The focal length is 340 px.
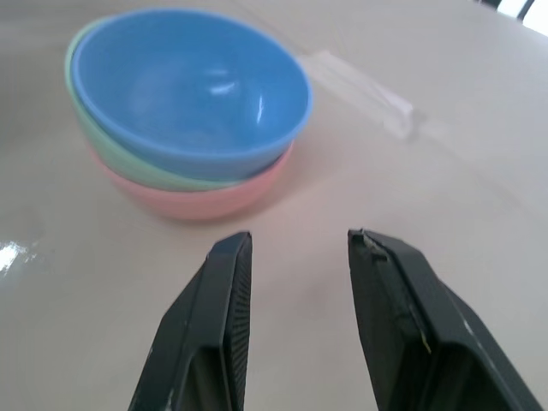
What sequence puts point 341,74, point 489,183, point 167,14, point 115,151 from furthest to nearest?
point 341,74, point 489,183, point 167,14, point 115,151

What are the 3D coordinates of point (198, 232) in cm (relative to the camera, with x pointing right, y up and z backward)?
(-4.5, -1.8, -21.7)

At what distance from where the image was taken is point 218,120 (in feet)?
0.855

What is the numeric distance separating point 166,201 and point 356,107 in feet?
0.742

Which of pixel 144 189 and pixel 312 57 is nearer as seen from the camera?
pixel 144 189

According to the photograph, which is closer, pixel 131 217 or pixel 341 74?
pixel 131 217

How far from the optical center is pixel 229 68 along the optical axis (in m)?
0.252

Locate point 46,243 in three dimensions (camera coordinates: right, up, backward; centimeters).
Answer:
(-13.6, -2.4, -20.5)

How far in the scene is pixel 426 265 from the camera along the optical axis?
70mm

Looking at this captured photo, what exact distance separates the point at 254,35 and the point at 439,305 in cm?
22.9

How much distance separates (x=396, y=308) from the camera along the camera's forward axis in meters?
0.063

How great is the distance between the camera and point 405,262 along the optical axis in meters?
0.071

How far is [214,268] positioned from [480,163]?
0.314 metres

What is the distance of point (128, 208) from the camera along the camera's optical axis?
0.736ft

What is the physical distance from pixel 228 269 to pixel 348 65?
370 mm

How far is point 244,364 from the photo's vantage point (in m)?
0.075

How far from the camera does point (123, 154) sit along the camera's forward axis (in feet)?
0.577

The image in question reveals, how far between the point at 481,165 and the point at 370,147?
0.342 ft

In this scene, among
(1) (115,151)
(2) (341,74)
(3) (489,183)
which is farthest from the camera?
(2) (341,74)

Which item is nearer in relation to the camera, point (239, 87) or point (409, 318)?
point (409, 318)

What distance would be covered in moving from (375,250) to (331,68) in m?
0.342

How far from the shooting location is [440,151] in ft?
1.012

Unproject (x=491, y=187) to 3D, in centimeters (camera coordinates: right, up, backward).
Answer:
(19.1, 1.4, -28.6)
